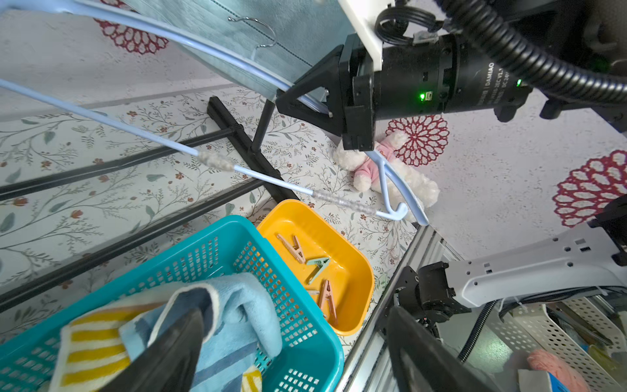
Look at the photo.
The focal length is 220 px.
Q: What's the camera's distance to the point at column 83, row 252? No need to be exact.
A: Roughly 0.34 m
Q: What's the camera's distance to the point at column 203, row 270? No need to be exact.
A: Roughly 0.36 m
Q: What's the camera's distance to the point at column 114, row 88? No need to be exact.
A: Roughly 0.52 m
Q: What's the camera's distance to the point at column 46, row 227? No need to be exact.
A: Roughly 0.33 m
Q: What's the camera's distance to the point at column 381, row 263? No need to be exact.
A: Roughly 0.55 m
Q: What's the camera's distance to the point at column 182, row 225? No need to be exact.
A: Roughly 0.41 m
